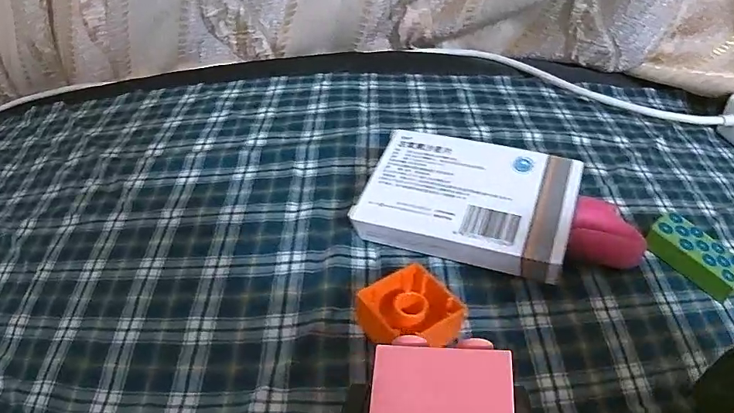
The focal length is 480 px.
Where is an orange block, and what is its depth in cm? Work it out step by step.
Position in the image: (410, 308)
Endpoints: (379, 343), (439, 281)
Apparent size = sqrt((439 - 379)^2 + (343 - 281)^2) = 86 px
Actual size ≈ 3.5 cm
Depth = focal length * actual size / apparent size = 480 * 3.5 / 86 = 19.5 cm
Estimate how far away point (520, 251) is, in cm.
20.3
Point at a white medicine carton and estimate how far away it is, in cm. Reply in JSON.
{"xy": [472, 206], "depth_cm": 21.9}
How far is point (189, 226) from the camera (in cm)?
23.7
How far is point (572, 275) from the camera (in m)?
0.236
